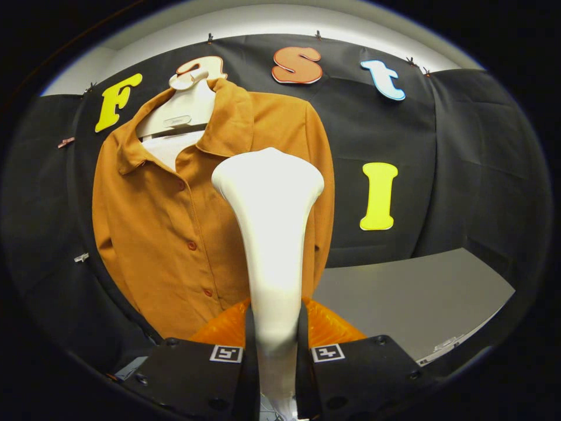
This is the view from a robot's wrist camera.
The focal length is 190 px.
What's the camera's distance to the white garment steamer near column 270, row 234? Close to 0.114 meters.
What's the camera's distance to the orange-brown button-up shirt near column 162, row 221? Close to 0.243 meters.
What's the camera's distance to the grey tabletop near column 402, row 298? Close to 0.274 meters.
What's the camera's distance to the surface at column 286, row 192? Close to 0.122 meters.
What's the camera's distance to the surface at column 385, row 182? Close to 0.666 meters.
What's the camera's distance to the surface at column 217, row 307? Close to 0.261 meters.
